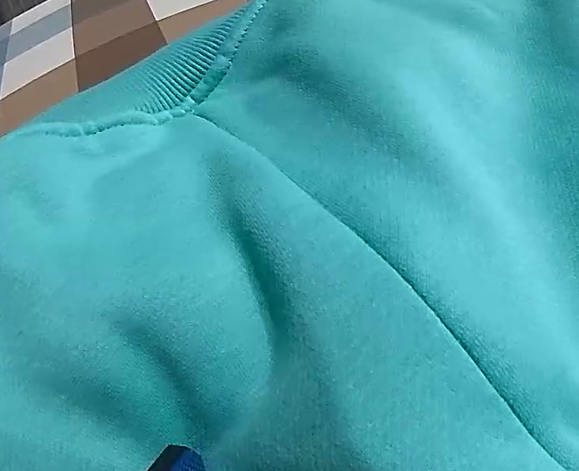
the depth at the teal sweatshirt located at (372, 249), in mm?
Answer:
Around 121 mm
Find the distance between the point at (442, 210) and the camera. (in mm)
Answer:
Around 124 mm
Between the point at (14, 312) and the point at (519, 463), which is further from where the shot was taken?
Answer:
The point at (14, 312)
